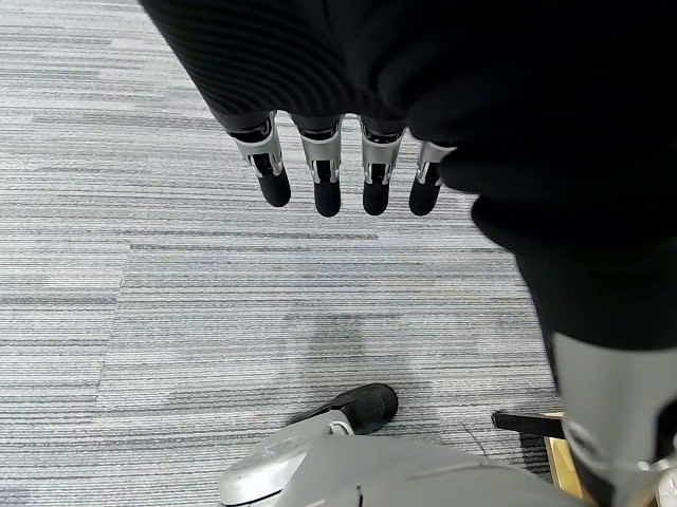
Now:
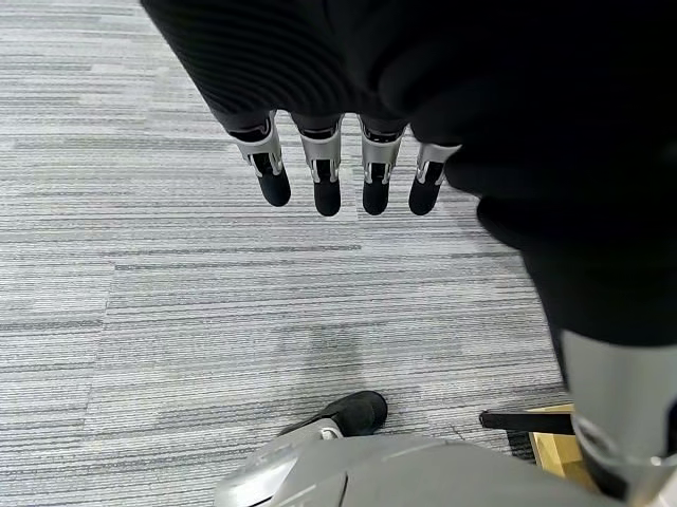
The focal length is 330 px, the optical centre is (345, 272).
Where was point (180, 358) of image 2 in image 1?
[192, 340]
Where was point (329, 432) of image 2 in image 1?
[339, 426]
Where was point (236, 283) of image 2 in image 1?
[250, 268]
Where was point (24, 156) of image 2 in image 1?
[43, 130]
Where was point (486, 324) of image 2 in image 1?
[503, 322]
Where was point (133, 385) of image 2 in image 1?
[146, 364]
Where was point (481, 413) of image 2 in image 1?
[494, 413]
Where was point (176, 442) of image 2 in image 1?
[186, 423]
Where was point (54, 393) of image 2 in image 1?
[68, 368]
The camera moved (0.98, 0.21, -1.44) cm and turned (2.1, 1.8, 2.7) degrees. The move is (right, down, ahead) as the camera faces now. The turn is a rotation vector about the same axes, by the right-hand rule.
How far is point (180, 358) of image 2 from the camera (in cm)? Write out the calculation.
In image 1: (192, 340)
Lens distortion: small
With the camera's turn undone = (192, 340) rotated by (-2.1, -1.8, -2.7) degrees = (182, 361)
Shift in y = 361 − 358 = 3 px, too small to triangulate
Depth by eye ≈ 56.6 cm
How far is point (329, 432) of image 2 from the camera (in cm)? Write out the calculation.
In image 1: (339, 426)
Lens distortion: small
With the camera's turn undone = (339, 426) rotated by (-2.1, -1.8, -2.7) degrees = (336, 441)
Shift in y = 441 − 432 = 9 px, too small to triangulate
Depth by eye ≈ 37.5 cm
